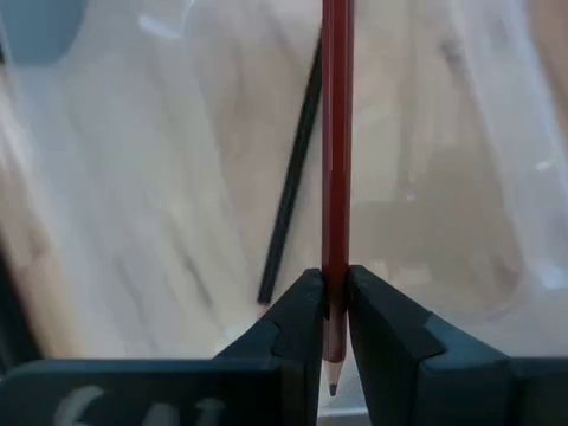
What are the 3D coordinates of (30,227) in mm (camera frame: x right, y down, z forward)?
(-170, 10, 260)

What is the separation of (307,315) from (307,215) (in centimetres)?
9.8

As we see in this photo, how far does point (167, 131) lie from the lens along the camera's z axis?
201 millimetres

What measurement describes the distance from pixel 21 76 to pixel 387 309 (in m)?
0.28

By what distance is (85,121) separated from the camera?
0.743 feet

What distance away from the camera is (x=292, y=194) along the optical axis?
0.17m

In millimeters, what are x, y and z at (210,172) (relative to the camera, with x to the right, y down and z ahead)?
(-36, -20, 191)

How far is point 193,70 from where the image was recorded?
19.0 centimetres

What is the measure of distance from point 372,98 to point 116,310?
0.19 meters

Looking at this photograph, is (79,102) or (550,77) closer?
(550,77)

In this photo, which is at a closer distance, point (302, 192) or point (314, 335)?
point (314, 335)

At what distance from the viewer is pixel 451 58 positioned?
13.9 centimetres

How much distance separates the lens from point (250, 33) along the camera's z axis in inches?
6.88

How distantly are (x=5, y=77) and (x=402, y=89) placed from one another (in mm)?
257

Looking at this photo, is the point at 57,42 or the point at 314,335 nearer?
the point at 314,335

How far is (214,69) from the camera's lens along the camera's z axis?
18.5 centimetres

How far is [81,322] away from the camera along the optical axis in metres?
0.25
